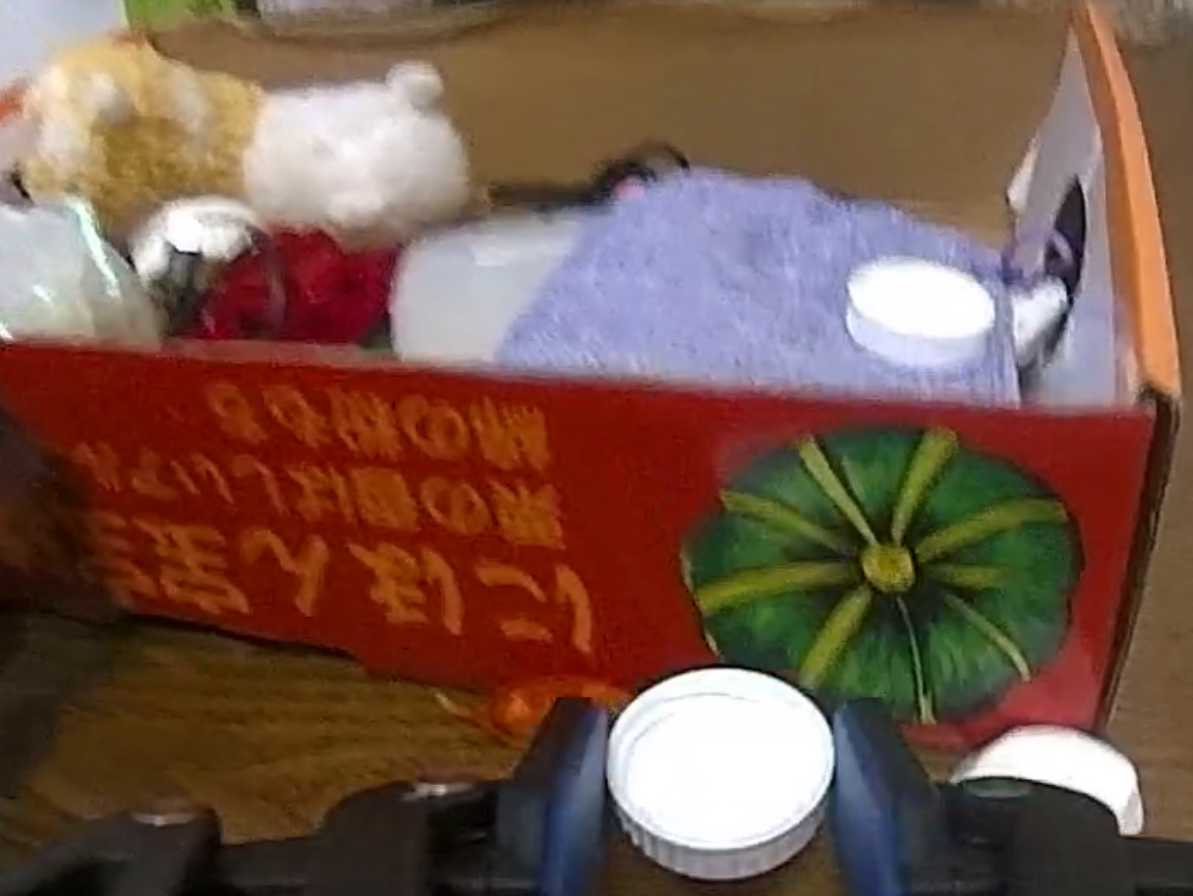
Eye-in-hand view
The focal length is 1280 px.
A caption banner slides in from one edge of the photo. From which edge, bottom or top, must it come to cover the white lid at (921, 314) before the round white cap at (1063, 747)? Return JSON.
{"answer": "top"}
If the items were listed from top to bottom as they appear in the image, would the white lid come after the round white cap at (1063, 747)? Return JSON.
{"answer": "no"}
